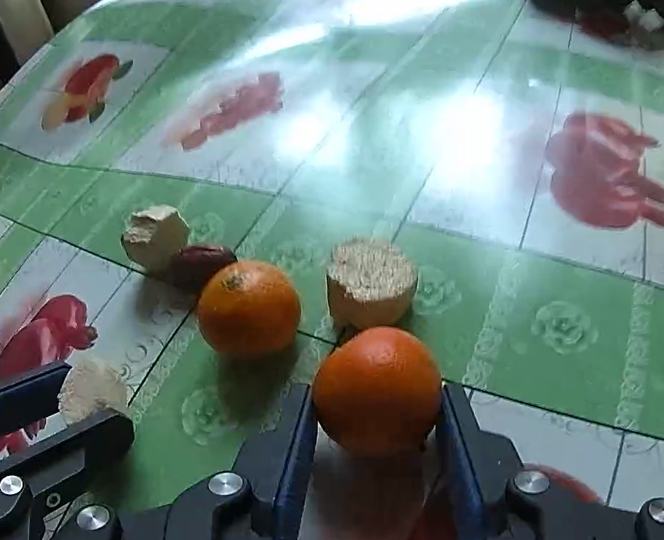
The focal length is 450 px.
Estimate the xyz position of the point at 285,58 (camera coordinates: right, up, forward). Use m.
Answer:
(-0.036, 0.154, 0.301)

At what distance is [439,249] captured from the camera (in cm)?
16.4

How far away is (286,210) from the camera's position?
195 mm

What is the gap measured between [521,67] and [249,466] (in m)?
0.267

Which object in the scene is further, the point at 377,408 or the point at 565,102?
the point at 565,102

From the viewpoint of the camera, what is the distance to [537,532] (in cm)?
6.1

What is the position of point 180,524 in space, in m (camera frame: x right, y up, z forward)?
(-0.027, -0.043, 0.065)

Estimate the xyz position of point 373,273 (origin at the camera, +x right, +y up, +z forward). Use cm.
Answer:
(1.3, -0.1, 14.3)

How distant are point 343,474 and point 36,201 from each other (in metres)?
0.282

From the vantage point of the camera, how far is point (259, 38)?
12.97 inches

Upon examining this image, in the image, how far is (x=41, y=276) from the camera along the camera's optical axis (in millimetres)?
210

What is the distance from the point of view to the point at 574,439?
0.109 metres

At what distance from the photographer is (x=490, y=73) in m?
0.243

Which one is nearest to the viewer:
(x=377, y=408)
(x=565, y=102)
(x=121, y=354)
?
(x=377, y=408)

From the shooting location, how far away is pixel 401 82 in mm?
250

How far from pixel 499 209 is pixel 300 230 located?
0.082 meters

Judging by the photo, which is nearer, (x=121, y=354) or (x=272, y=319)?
(x=272, y=319)

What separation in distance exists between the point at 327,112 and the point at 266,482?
8.19 inches

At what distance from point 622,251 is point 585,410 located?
0.225 ft

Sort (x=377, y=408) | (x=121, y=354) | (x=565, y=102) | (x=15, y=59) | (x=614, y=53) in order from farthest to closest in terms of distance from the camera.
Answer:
(x=15, y=59), (x=614, y=53), (x=565, y=102), (x=121, y=354), (x=377, y=408)

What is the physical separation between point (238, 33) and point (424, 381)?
13.41 inches

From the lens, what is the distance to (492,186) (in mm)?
180
